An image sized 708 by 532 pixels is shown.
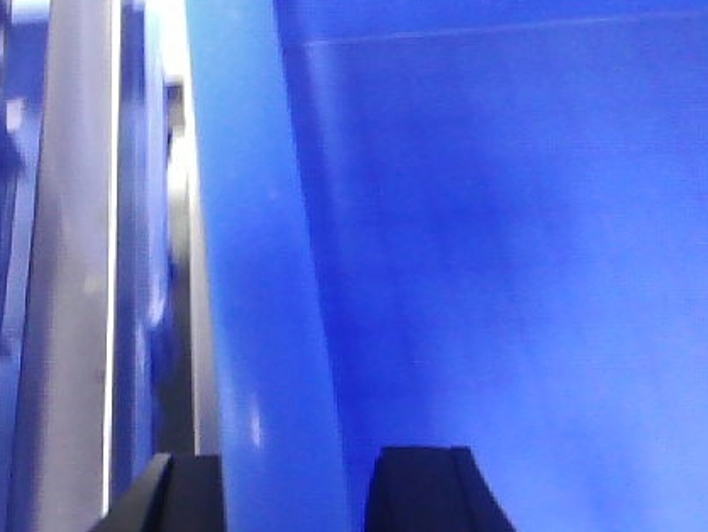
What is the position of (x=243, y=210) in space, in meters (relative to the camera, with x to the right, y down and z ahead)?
(-0.016, -0.008, 0.119)

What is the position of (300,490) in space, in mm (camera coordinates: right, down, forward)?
(-6, 25, 93)

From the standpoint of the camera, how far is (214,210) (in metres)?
0.119

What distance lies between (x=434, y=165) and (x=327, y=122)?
0.044m

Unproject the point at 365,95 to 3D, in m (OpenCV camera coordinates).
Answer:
(0.004, -0.067, 0.332)

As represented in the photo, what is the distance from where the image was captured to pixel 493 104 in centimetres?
33.4

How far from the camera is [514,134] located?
32.8 cm

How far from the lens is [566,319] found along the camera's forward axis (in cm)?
29.6

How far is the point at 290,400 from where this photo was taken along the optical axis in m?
0.103

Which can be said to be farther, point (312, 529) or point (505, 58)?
point (505, 58)

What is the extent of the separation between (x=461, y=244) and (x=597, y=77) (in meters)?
0.097

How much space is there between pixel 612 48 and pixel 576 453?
172 millimetres

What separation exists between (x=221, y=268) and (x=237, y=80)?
0.116 feet

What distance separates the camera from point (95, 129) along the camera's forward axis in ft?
1.102

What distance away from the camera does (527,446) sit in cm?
27.2

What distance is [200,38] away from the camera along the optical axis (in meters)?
0.140

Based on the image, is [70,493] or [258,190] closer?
[258,190]

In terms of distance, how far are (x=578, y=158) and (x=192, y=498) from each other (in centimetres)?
25.8

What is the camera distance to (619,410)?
283 mm

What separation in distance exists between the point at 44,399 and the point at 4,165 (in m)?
0.097

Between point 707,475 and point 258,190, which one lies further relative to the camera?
point 707,475
